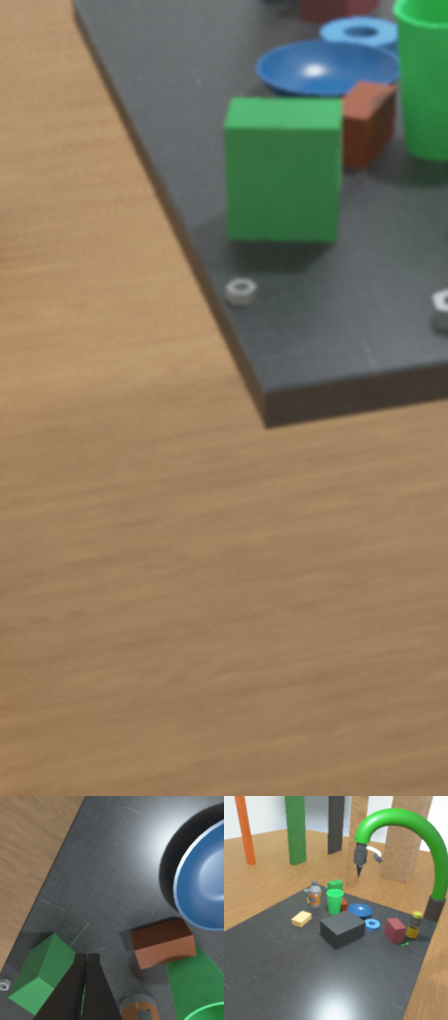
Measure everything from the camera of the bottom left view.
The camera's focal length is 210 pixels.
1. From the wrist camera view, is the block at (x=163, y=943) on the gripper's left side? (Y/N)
N
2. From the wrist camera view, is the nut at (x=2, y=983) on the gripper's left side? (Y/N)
Y
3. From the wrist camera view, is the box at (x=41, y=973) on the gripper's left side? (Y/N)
Y
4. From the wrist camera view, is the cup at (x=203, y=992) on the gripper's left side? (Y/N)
N
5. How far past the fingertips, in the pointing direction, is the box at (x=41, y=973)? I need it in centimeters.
Roughly 6.7 centimeters ahead of the tips.
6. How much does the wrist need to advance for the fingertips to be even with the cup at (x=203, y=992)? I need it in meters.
0.052 meters along the approach axis.
